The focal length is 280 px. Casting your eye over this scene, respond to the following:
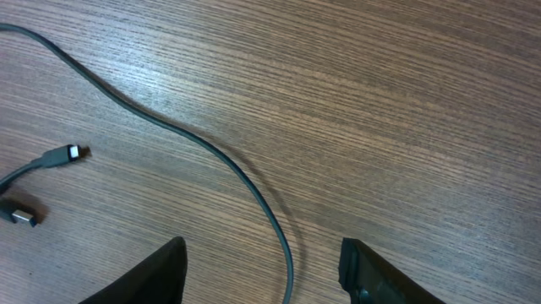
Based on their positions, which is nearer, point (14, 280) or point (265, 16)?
point (265, 16)

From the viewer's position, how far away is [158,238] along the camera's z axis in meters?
0.192

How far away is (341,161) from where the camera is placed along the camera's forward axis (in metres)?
0.172

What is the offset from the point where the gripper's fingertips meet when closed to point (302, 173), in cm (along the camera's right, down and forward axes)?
(2.2, -2.1, 8.1)

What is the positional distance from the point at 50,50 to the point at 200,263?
0.183m

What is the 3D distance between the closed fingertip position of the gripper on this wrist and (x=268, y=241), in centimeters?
9.1

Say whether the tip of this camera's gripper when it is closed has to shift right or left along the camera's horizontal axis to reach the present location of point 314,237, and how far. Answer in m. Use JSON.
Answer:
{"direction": "right", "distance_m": 0.031}

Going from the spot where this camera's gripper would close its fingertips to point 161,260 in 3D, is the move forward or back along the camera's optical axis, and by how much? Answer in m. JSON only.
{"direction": "back", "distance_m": 0.022}

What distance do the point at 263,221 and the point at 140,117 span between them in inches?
4.05

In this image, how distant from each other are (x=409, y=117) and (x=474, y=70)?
45 millimetres

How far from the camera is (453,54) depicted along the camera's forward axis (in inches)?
6.26

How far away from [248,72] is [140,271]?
0.135 m

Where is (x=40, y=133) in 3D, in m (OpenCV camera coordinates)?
(-0.165, -0.013, 0.197)

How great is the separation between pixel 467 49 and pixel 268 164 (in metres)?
0.135

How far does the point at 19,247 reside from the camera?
20.7 cm

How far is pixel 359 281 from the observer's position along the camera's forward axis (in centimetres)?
8.1

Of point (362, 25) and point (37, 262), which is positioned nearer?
point (362, 25)

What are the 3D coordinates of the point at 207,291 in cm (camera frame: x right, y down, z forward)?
(-4.2, 9.8, 19.1)

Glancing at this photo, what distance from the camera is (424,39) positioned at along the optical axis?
160 mm

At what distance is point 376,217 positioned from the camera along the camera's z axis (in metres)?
0.172

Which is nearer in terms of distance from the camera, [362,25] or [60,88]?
[362,25]

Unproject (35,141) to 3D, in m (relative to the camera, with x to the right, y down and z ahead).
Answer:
(-0.169, -0.007, 0.198)

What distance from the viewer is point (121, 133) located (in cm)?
18.9

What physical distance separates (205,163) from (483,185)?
6.78 inches

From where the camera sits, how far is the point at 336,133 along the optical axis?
0.171 metres
